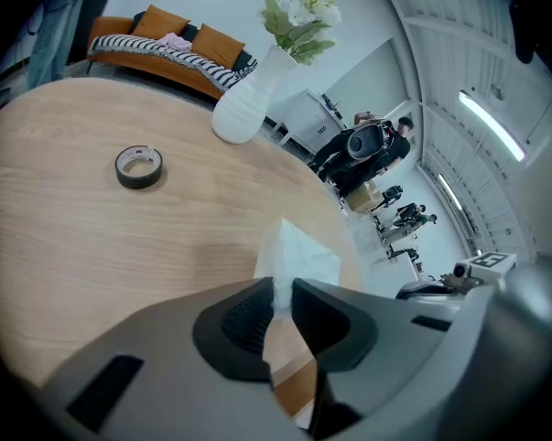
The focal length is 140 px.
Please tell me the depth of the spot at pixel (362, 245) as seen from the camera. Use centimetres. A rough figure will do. about 195cm
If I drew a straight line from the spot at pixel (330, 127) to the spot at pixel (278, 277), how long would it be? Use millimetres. about 2159mm
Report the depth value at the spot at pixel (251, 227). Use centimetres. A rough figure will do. about 20cm
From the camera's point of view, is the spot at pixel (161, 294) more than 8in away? no
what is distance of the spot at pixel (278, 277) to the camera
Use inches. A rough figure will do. about 4in
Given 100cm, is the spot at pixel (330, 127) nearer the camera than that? no
